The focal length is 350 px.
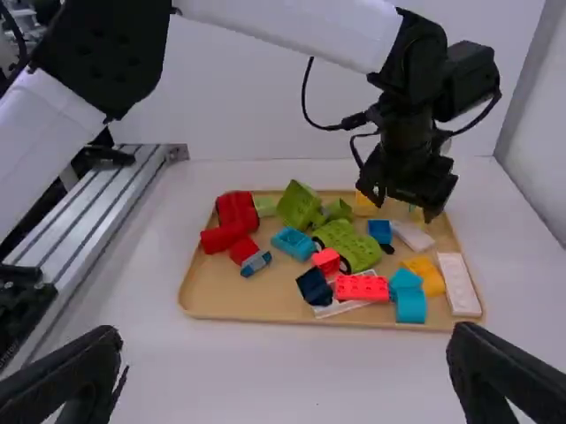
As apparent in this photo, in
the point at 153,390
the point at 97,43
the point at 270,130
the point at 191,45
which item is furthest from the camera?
the point at 270,130

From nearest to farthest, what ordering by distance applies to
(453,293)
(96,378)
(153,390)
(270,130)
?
(96,378), (153,390), (453,293), (270,130)

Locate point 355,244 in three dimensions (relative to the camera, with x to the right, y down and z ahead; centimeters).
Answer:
(10.0, 3.9, 48.2)

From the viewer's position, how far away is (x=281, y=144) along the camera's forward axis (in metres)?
0.715

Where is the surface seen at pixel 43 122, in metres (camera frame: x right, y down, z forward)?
(-0.162, -0.063, 0.232)

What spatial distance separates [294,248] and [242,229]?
0.275 ft

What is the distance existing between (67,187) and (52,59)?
3.655 ft

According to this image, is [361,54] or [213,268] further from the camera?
[213,268]

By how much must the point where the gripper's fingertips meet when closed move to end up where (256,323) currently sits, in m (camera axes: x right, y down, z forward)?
(-0.035, 0.097, 0.328)

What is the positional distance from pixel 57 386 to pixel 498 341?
0.312 feet

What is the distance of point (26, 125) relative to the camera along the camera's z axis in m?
0.230

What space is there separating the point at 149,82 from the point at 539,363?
0.791 feet

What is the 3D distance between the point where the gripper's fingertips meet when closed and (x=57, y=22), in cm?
21.6

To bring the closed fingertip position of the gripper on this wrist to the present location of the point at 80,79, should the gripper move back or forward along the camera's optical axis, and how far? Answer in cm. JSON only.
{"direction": "forward", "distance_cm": 11.8}

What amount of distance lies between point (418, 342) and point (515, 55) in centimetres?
50.6

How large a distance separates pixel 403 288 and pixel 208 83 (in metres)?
0.498

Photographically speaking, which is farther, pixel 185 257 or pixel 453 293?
pixel 185 257

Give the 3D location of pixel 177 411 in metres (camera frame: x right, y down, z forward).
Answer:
(-0.108, 0.198, 0.349)

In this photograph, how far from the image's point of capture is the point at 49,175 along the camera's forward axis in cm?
25.5

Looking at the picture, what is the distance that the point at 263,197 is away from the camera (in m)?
0.589

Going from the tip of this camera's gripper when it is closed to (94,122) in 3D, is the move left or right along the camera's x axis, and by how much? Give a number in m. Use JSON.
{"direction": "left", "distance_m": 0.133}

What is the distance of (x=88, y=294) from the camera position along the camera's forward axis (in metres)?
0.473

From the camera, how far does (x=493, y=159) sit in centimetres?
68.2

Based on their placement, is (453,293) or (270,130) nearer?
(453,293)

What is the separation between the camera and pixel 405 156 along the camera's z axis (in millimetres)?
398

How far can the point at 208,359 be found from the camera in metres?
0.390

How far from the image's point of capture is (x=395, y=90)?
0.332 meters
